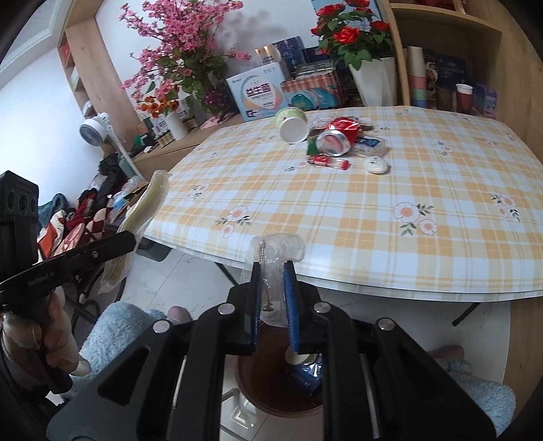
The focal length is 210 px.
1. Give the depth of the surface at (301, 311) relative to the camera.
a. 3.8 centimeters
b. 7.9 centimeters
b
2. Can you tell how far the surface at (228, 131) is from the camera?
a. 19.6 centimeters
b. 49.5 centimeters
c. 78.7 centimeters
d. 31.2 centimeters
c
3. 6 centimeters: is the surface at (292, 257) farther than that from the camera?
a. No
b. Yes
b
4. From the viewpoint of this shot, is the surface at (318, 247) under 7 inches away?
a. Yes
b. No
b
